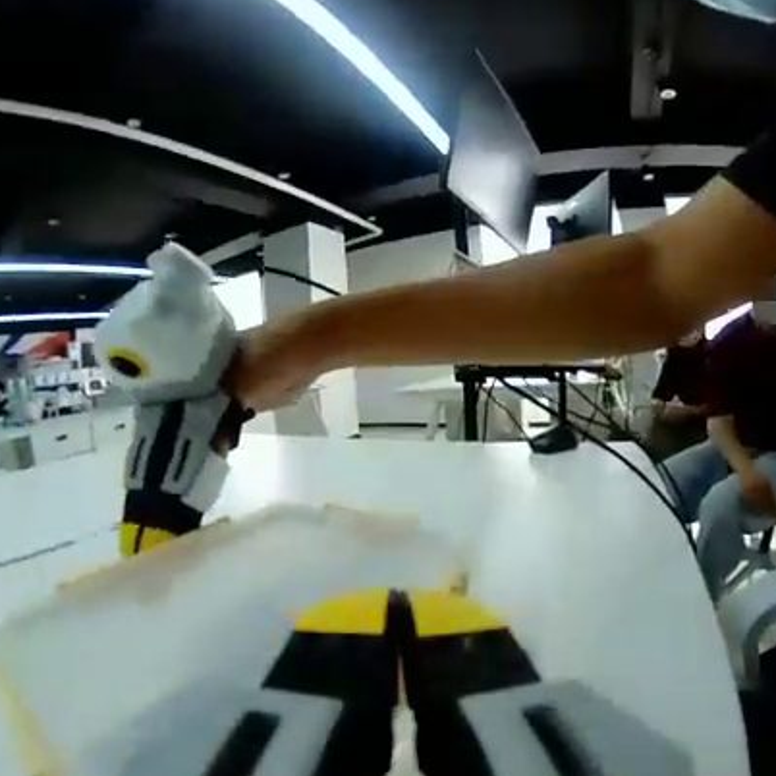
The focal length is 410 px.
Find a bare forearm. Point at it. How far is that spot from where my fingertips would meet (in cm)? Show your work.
Where the fingertips would meet: pixel (388, 557), depth ~ 12.4 cm
Bare forearm: pixel (583, 300), depth ~ 22.8 cm
Forward = object depth - fingertip depth = 22.8 - 12.4 = 10.4 cm
Right of the fingertips ~ 11.9 cm
Down from the fingertips ~ -11.3 cm
Distance = sqrt(forward**2 + right**2 + down**2) = sqrt(10.4**2 + 11.9**2 + (-11.3)**2) = 19.4 cm
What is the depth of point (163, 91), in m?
1.78
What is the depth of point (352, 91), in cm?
237.2
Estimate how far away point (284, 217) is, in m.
4.38
